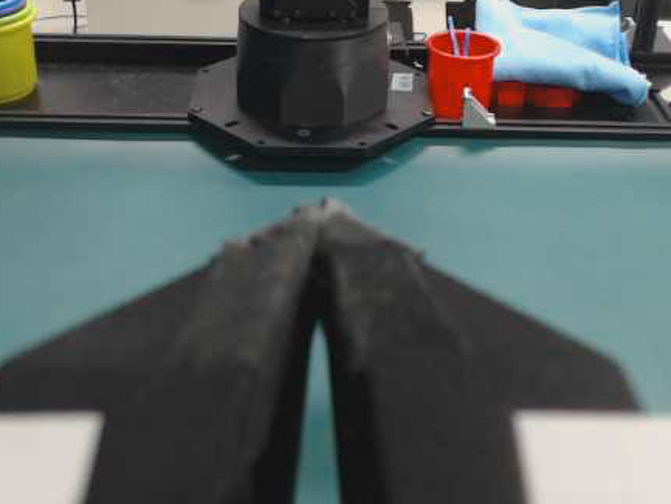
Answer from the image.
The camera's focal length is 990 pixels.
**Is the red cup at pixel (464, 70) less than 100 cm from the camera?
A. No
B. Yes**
B. Yes

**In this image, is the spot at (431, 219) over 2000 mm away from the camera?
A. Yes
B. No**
B. No

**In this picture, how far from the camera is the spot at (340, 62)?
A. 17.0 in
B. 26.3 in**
B. 26.3 in

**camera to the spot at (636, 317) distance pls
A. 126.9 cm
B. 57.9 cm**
B. 57.9 cm

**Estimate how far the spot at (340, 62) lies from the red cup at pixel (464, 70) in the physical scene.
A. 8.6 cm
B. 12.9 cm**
B. 12.9 cm

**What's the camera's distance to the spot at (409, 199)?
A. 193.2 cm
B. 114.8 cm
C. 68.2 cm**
C. 68.2 cm

